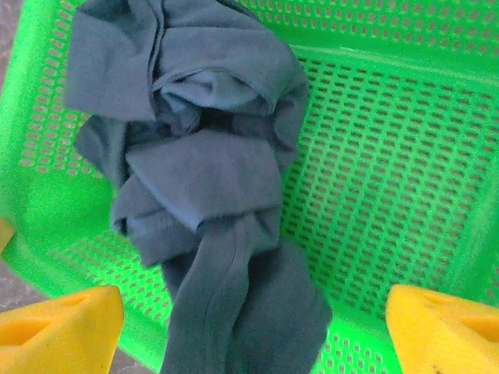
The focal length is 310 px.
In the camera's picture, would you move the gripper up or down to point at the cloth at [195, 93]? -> Up.
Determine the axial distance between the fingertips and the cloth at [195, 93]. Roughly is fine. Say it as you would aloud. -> Eleven centimetres.
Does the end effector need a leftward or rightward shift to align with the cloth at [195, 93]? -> Left.
